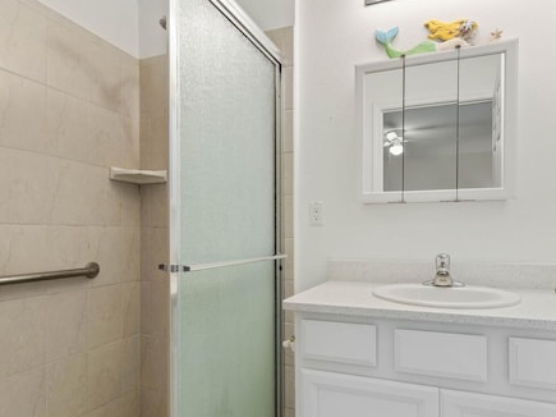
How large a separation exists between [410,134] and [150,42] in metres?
1.58

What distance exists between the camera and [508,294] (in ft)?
4.29

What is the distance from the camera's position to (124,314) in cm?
208

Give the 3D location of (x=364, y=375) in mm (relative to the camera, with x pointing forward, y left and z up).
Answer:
(1196, -280, -538)

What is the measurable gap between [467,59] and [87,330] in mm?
2112

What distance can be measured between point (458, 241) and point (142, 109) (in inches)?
72.2

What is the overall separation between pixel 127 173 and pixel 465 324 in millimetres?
1701

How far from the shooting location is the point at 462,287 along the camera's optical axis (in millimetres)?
1470

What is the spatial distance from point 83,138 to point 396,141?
1488 mm

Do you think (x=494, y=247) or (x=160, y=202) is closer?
(x=494, y=247)

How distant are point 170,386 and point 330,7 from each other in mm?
1747

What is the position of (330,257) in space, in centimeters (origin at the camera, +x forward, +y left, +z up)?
(177, -25, -23)

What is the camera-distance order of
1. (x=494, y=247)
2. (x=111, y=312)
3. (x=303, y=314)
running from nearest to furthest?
(x=303, y=314) < (x=494, y=247) < (x=111, y=312)

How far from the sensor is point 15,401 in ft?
5.03

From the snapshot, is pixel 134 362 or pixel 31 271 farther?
pixel 134 362

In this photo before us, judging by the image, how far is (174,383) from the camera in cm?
108

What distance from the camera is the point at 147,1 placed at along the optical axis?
89.8 inches

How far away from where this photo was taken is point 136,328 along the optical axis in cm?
215

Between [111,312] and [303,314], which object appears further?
[111,312]

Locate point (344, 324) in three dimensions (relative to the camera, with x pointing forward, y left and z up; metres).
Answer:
(1.22, -0.22, -0.38)

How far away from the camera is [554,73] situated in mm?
1480

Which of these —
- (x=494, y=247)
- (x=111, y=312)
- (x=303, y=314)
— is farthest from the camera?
(x=111, y=312)

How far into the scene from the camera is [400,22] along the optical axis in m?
1.71
